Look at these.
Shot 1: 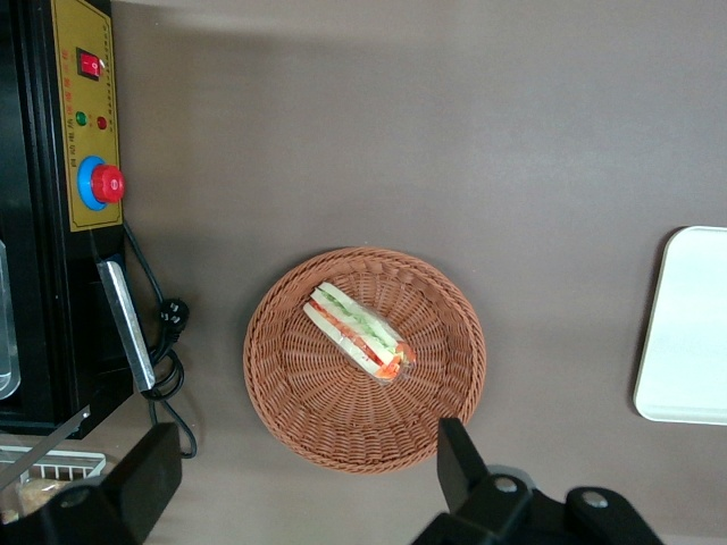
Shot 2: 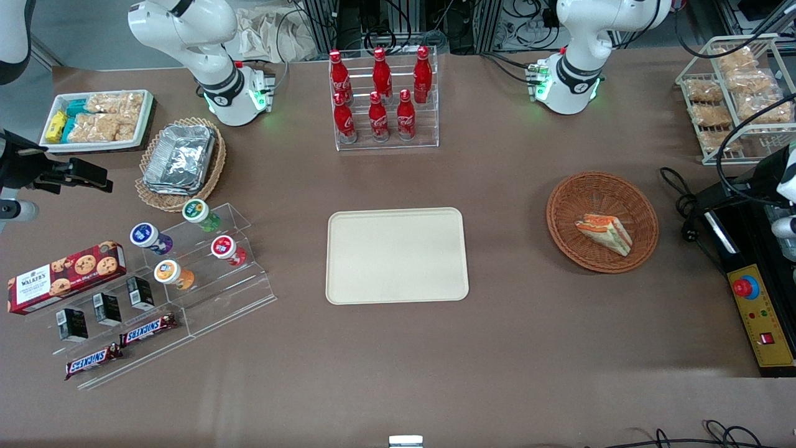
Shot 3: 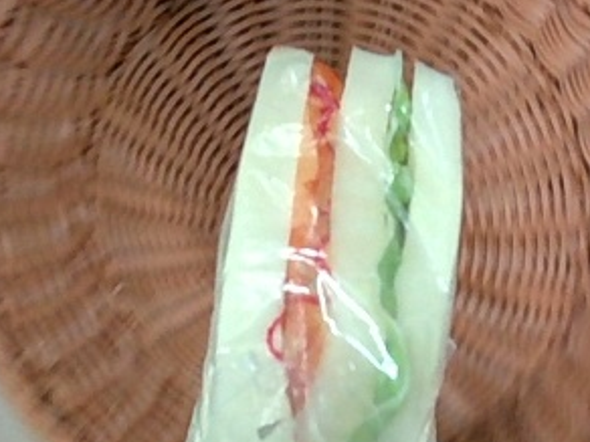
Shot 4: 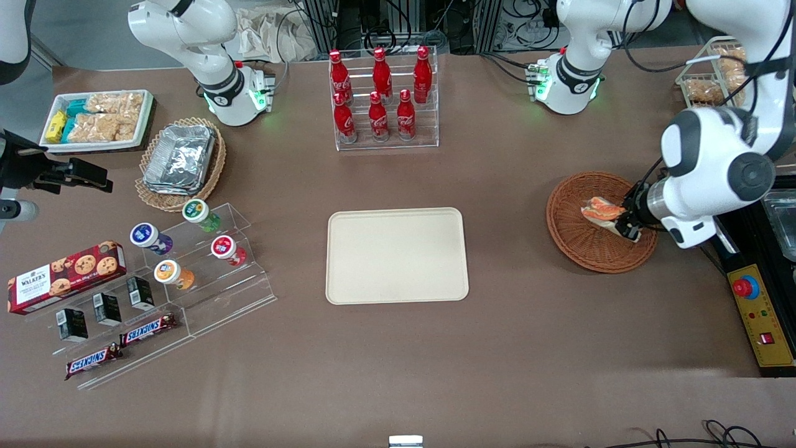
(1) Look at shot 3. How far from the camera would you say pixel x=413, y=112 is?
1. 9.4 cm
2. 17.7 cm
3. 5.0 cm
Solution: 2
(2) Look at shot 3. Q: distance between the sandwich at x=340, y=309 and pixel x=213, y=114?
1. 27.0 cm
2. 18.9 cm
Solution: 2
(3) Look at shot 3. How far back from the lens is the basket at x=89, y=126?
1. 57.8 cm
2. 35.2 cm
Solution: 2
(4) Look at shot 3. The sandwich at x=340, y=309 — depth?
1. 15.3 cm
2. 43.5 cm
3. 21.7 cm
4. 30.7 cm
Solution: 1
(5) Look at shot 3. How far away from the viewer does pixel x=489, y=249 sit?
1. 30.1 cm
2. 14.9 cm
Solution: 1
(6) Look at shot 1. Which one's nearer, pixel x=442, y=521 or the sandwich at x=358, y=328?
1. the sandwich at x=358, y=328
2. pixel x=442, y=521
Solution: 2
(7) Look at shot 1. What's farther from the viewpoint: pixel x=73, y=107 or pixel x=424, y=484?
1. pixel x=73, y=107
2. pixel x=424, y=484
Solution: 2
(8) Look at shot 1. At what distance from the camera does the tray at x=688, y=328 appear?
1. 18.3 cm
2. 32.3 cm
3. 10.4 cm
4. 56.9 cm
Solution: 4
